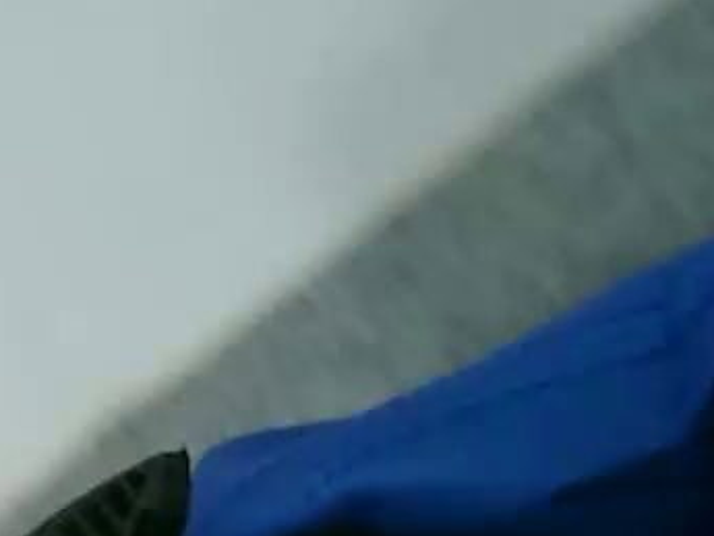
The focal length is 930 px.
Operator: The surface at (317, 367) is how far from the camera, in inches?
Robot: 12.2 inches.
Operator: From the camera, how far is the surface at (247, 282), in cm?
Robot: 33.7 centimeters.
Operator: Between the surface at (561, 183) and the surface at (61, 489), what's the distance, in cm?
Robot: 21.2 centimeters.
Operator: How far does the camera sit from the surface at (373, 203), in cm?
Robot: 33.2 centimeters.
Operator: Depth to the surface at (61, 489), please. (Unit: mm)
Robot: 344 millimeters.
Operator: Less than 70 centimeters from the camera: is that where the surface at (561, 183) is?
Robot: Yes.
